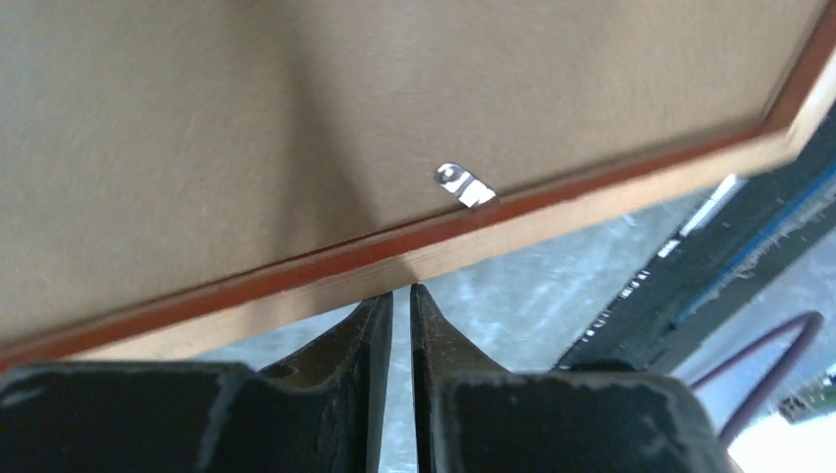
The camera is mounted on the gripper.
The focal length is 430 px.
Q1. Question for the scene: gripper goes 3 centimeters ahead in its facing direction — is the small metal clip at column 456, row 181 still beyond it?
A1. nope

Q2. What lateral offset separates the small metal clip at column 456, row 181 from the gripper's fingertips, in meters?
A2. right: 0.018

